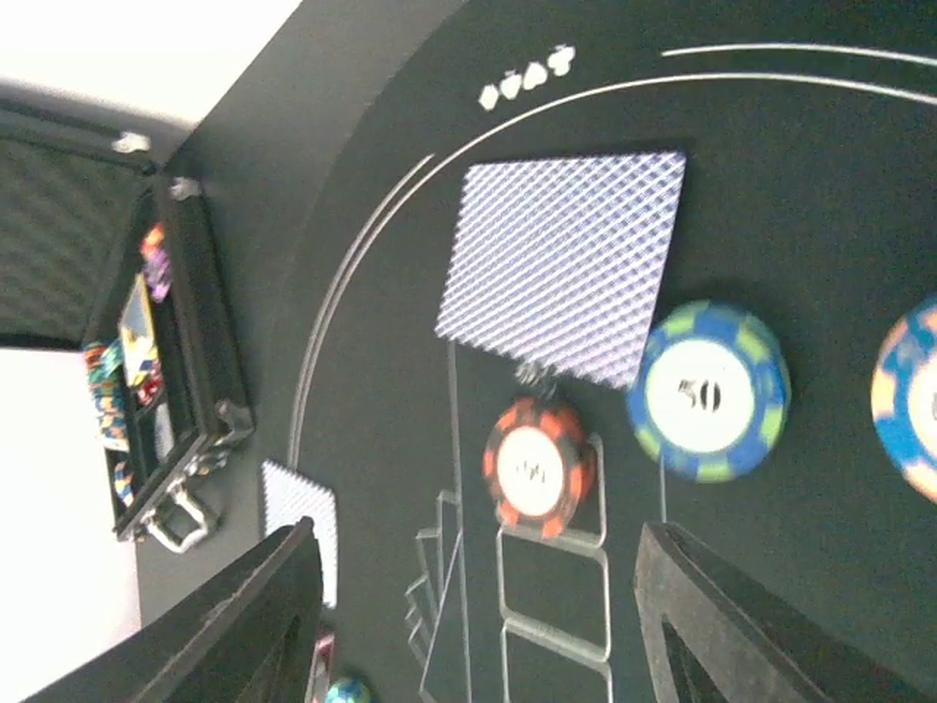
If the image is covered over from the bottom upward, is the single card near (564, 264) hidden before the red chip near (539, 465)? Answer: no
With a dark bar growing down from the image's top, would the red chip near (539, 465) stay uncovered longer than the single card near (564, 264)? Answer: yes
